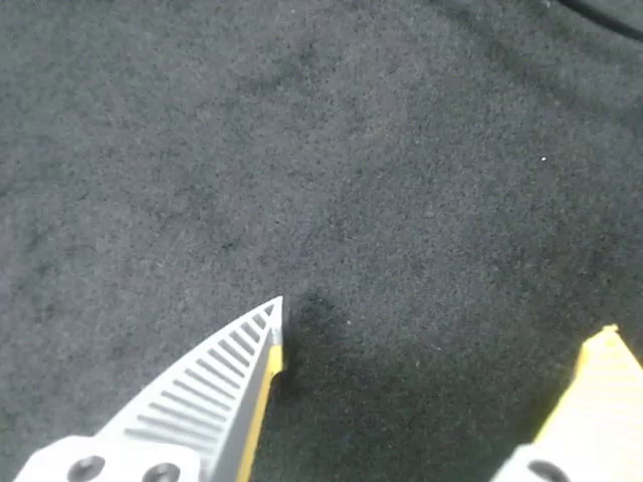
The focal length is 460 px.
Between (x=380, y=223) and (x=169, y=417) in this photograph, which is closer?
(x=169, y=417)

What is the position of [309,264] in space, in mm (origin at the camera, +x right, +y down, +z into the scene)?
(0, 9, 133)

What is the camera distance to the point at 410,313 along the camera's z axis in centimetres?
13.3

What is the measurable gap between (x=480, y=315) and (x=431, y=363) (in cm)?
2.0

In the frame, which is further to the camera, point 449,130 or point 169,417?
point 449,130

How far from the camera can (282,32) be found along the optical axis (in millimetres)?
137

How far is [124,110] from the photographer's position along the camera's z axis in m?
0.135

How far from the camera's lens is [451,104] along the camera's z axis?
13.8 centimetres

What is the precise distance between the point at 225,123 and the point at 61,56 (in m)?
0.052

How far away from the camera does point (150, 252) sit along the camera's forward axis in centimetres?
13.2

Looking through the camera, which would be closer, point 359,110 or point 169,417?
point 169,417

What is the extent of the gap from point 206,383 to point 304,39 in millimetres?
101

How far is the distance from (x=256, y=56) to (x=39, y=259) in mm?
86

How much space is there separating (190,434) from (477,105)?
4.63 inches

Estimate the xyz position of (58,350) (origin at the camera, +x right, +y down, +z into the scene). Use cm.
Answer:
(-7.1, 3.3, 13.0)

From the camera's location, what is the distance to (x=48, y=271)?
13.2 cm

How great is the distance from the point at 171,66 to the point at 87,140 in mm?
32

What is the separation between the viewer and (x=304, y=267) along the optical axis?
13.3 cm

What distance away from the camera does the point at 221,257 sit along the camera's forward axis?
13.3 centimetres

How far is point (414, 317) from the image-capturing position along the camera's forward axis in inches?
5.25

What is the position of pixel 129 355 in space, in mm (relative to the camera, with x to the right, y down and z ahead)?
(-51, 34, 130)
